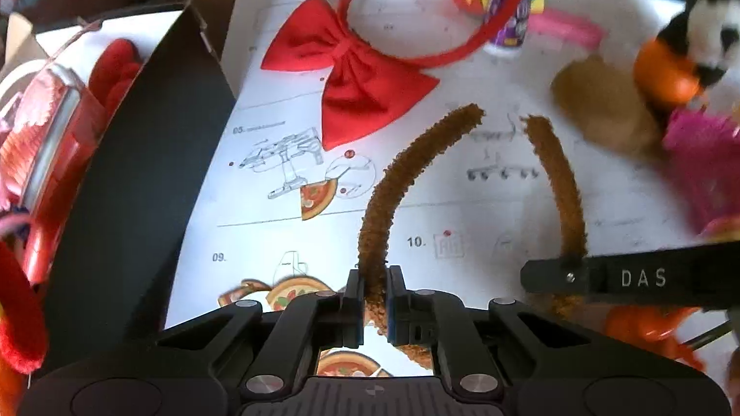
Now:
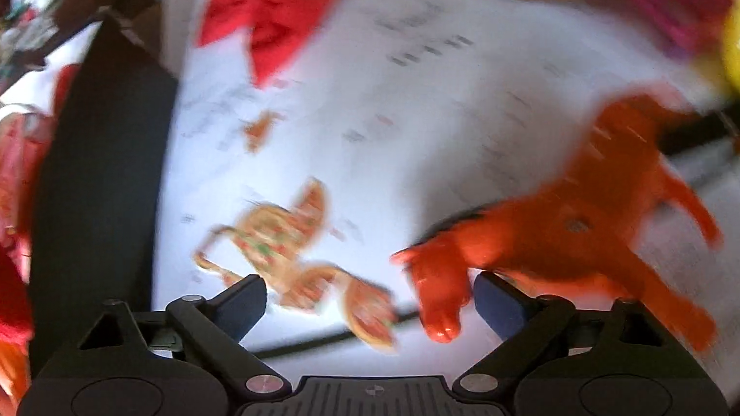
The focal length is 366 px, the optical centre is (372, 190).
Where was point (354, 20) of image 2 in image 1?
[436, 111]
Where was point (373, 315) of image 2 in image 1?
hidden
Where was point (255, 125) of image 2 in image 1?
[312, 187]
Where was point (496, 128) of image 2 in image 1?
hidden
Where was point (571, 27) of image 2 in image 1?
[624, 183]
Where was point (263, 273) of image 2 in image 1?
hidden
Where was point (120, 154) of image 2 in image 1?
[163, 169]
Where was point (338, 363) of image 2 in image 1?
out of view
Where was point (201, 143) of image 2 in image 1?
[248, 181]
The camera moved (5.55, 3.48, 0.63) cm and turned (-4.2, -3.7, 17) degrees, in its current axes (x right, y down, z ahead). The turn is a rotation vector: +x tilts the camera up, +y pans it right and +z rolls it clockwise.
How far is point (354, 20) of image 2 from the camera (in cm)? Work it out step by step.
Same point in image 1: (436, 111)
Lens distortion: too large to triangulate
Estimated depth ≈ 25.2 cm
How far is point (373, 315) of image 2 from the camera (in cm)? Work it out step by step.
Same point in image 1: hidden, so can't triangulate
Estimated depth ≈ 17.2 cm
